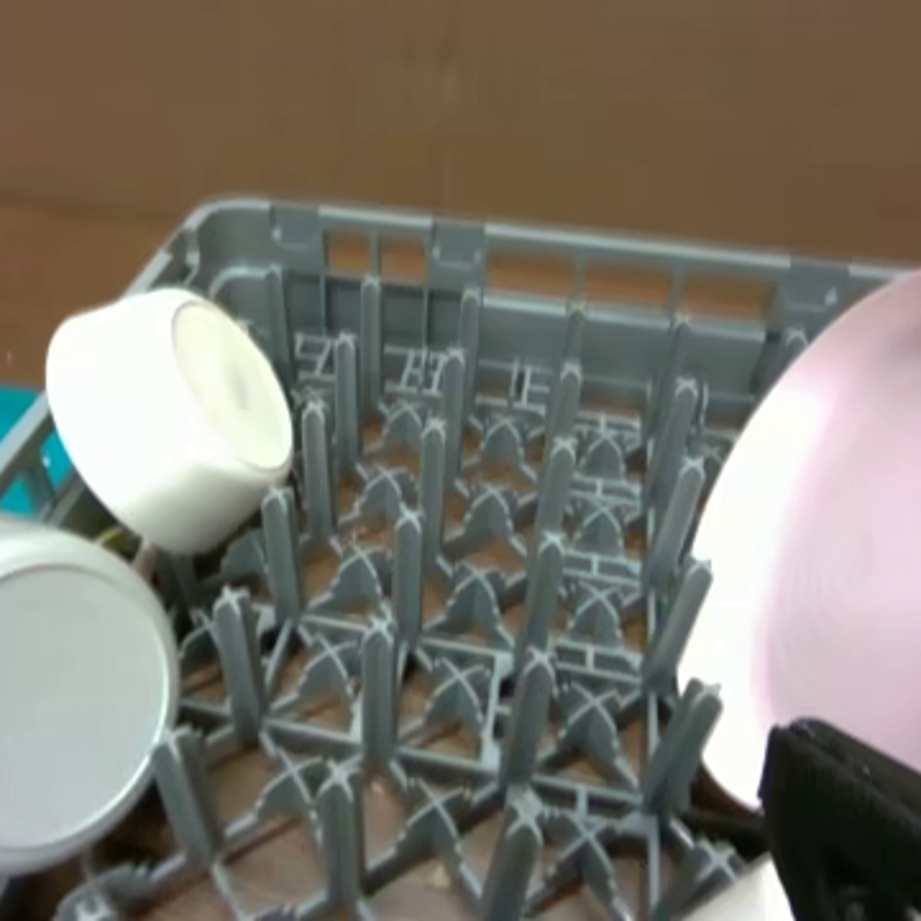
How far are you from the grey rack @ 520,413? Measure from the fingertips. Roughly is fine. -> around 39 cm
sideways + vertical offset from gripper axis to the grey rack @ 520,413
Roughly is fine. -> right 8 cm / down 10 cm
